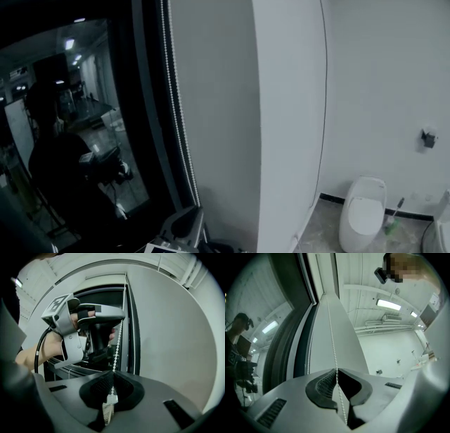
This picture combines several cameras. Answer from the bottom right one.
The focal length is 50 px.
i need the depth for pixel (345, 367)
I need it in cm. 19.2 centimeters
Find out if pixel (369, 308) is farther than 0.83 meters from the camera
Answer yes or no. yes
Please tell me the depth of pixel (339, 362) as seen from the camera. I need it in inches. 8.0 inches
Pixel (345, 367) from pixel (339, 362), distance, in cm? 2.7 centimeters
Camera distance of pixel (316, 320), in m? 0.347 meters
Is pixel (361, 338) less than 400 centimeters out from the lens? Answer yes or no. yes
